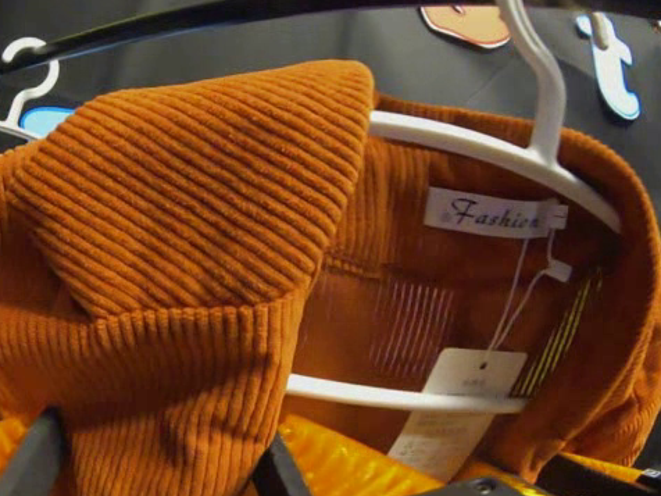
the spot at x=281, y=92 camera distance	96 mm.
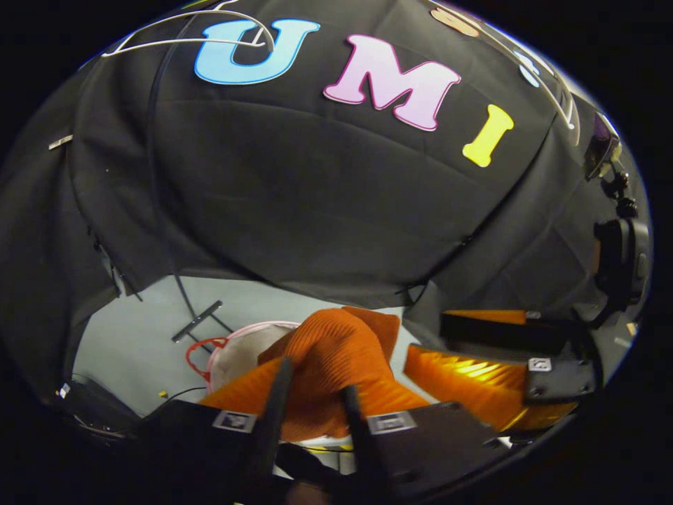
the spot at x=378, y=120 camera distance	524 mm.
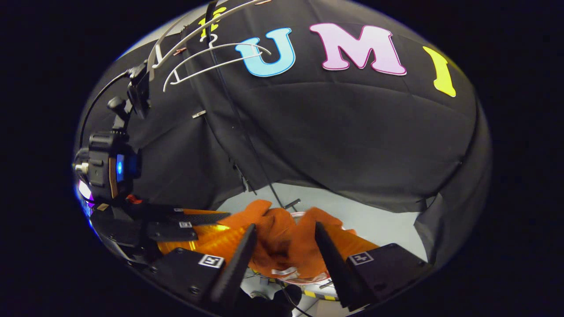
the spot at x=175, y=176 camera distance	792 mm.
